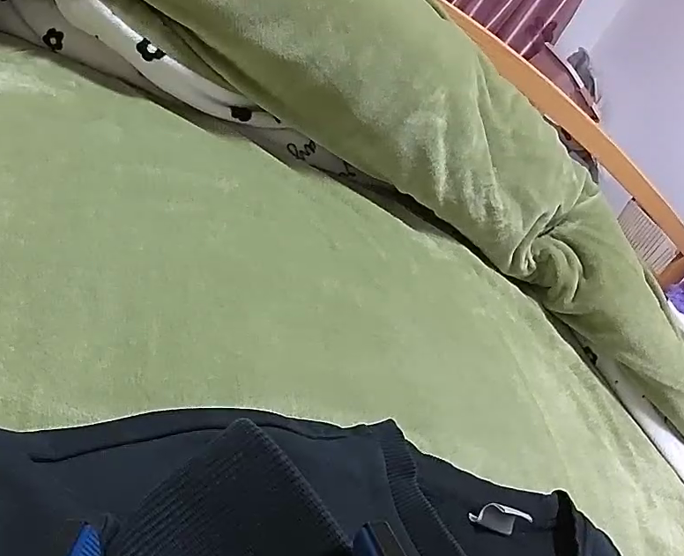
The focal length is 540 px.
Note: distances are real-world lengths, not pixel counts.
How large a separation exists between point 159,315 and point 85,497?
11.5cm

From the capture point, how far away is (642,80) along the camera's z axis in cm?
195.1

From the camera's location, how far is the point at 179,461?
0.614 feet

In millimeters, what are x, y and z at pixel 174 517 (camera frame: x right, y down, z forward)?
(-42, 60, 123)

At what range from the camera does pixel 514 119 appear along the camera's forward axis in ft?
1.97

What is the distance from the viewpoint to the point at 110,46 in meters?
0.44

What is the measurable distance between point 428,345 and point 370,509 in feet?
0.61

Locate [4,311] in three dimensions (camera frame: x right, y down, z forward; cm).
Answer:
(-14.3, 0.9, 20.1)

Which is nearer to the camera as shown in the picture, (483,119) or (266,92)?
(266,92)

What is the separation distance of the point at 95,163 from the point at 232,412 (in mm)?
214

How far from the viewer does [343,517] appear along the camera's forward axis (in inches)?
8.29

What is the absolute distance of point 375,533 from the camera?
0.11 m

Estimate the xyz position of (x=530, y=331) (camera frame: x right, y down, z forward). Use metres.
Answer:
(0.206, 0.049, 0.564)

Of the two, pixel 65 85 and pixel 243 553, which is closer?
pixel 243 553

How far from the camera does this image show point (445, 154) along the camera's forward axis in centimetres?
52.4

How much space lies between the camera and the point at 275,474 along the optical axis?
0.12 m

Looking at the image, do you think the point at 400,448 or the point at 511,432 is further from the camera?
the point at 511,432

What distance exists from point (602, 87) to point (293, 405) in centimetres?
246.0

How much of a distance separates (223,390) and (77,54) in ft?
1.35

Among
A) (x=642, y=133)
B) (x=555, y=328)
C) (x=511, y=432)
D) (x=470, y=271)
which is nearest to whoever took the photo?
(x=511, y=432)

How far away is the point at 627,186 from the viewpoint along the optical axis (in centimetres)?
108.7

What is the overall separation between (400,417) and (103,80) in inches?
15.78

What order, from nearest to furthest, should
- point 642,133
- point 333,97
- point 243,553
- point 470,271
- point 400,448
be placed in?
1. point 243,553
2. point 400,448
3. point 333,97
4. point 470,271
5. point 642,133
